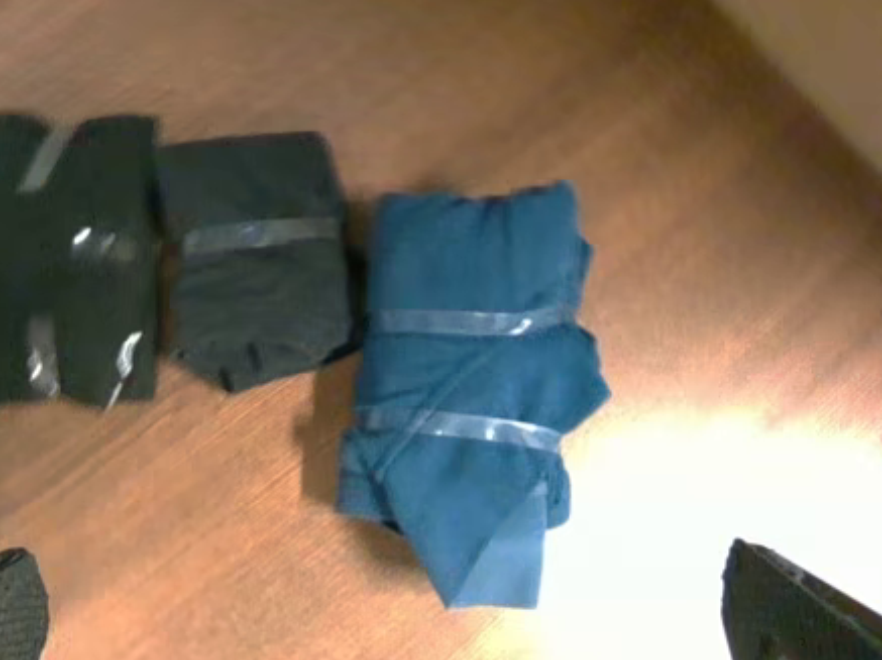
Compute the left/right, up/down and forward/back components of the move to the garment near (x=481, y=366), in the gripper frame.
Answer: right: 2.6 in, then down: 3.4 in, then forward: 9.8 in
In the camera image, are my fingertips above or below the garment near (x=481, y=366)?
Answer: below
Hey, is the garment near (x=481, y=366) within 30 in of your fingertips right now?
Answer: yes
